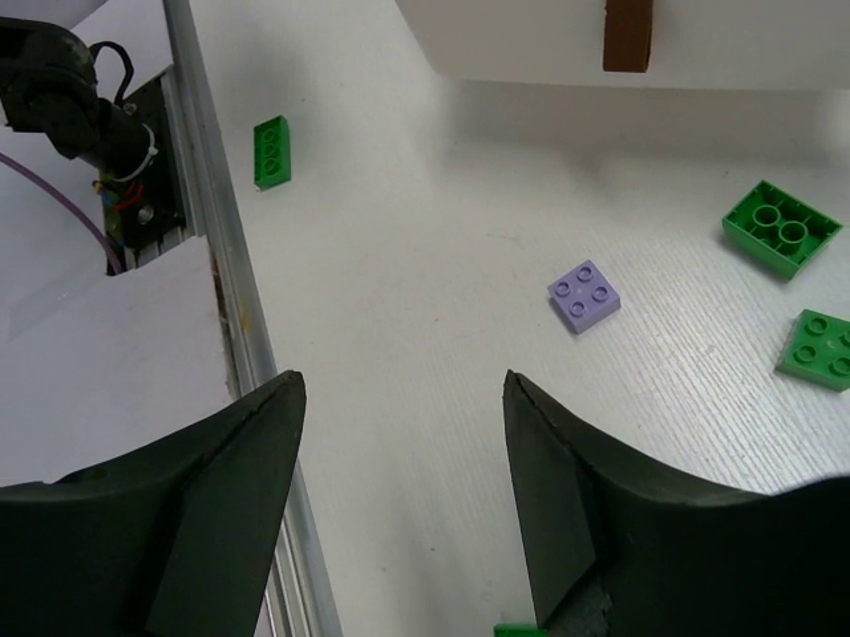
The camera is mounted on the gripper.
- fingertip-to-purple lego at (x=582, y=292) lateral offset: Right by 0.101 m.
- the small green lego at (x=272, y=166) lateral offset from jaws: Left by 0.131 m.
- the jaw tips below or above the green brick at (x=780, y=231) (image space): Below.
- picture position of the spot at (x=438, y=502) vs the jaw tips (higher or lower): Lower.
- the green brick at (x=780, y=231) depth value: 0.282 m.
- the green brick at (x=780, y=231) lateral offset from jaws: Right by 0.200 m.
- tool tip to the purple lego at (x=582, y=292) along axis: 0.134 m.
